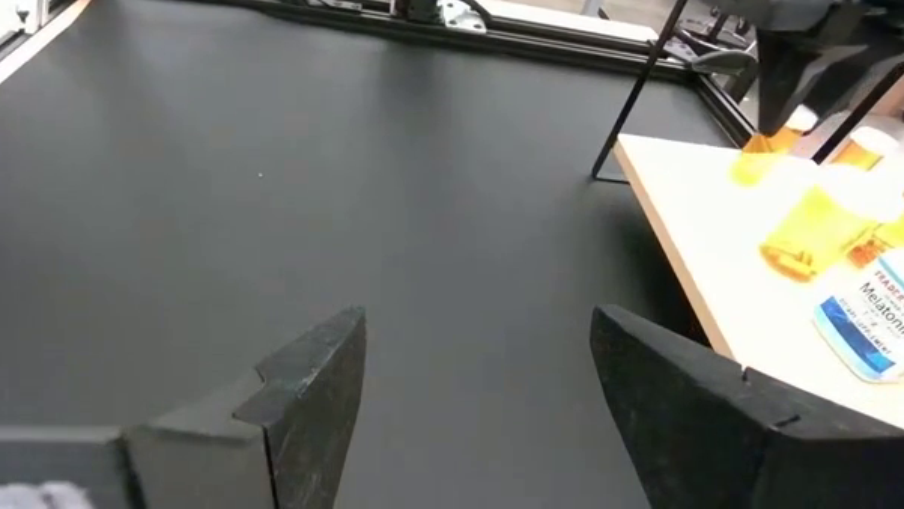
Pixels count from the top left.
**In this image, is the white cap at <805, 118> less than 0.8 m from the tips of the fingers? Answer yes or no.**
Yes.

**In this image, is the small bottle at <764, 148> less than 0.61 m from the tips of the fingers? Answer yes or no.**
Yes.

